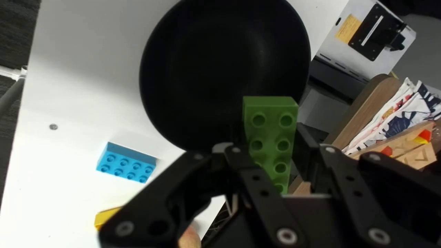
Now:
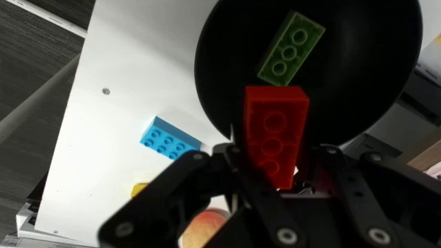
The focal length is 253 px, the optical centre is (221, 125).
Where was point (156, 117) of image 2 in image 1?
[109, 142]
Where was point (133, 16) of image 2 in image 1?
[72, 53]
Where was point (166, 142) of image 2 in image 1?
[122, 164]
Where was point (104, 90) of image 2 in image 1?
[51, 126]
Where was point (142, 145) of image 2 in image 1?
[99, 172]
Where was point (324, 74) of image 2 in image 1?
[249, 82]
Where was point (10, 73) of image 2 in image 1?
out of view
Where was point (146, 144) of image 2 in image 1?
[102, 170]
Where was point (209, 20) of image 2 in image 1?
[145, 51]
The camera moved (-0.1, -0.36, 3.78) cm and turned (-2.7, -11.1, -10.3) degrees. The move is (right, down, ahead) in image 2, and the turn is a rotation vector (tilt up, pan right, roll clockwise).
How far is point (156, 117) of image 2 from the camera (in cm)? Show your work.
Match in image 1: (109, 142)
Lens distortion: small
Without the rotation = (109, 142) rotated by (2.7, 11.1, 10.3) degrees = (163, 115)
Shift in x = 163 - 156 = 7 px, too small to triangulate
Depth by eye ~ 29.8 cm
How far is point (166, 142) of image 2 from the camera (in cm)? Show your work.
Match in image 1: (122, 164)
Lens distortion: small
Without the rotation = (122, 164) rotated by (2.7, 11.1, 10.3) degrees = (171, 137)
Shift in x = 171 - 166 = 5 px, too small to triangulate
Depth by eye ~ 30.0 cm
